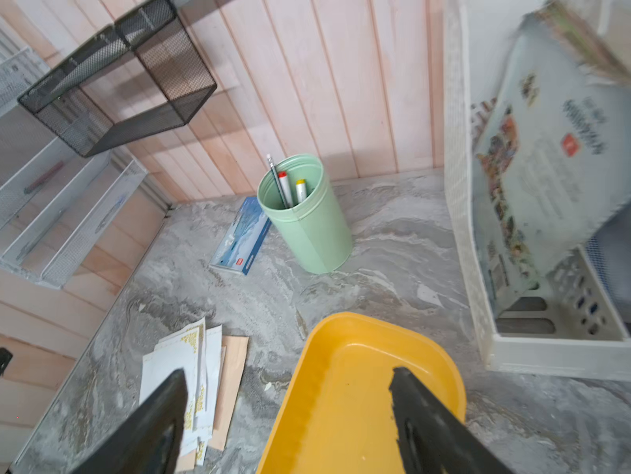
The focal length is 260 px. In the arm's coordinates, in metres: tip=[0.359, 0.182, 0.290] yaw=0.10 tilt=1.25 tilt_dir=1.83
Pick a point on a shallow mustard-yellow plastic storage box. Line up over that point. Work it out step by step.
Shallow mustard-yellow plastic storage box: pixel (335, 428)
Spot straight below the gripper: (404, 460)
Gap right in the picture ≈ -0.070 m
Gap up in the picture ≈ 0.028 m
Picture right, in the arm's axes = (cos(yaw), sin(yaw)) = (cos(0.10), sin(0.10)) = (0.995, 0.100)
Picture up, in the arm's axes = (-sin(yaw), cos(yaw)) = (-0.100, 0.995)
Move = gap right * picture right + gap up * picture up = -0.070 * (0.995, 0.100) + 0.028 * (-0.100, 0.995) = (-0.072, 0.021) m
Target = tip + move = (0.359, 0.182) + (-0.072, 0.021) = (0.287, 0.203) m
Length of the move = sqrt((-0.072)^2 + 0.021^2) = 0.075 m
Lined up to begin with (within 0.02 m)? 0.075 >= 0.02, so no
